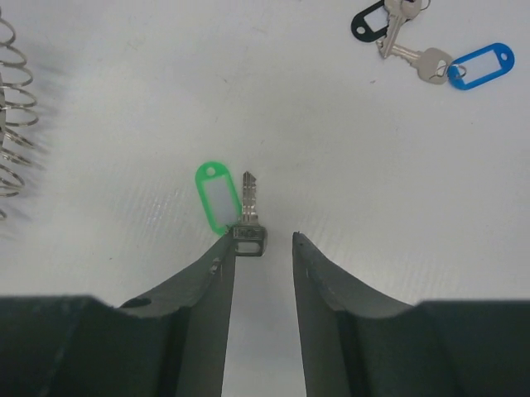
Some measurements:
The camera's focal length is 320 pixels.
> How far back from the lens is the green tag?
Depth: 20.3 cm.
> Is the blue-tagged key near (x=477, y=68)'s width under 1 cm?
no
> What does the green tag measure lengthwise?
Best guess, 4.4 cm.
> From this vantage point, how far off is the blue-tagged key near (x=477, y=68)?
I'd estimate 21.4 cm.
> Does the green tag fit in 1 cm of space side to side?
no
